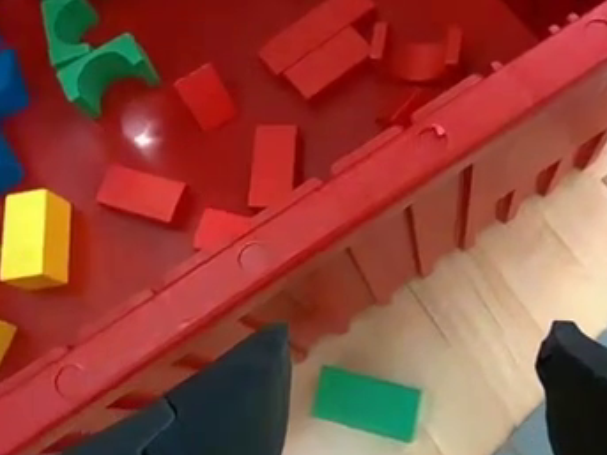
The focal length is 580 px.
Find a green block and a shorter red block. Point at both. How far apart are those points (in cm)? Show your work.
Green block: pixel (361, 402), depth ≈ 34.7 cm
Shorter red block: pixel (140, 193), depth ≈ 39.8 cm
Offset across the image ≈ 20.2 cm
Depth offset = 39.8 − 34.7 = 5.1 cm
Straight-line distance = √(offset across the image² + depth offset²) = √(20.2² + 5.1²) = 20.8 cm
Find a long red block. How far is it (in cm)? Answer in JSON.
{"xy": [349, 6], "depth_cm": 42.4}
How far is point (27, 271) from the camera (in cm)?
37.1
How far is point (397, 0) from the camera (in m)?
0.43
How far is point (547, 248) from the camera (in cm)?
36.8
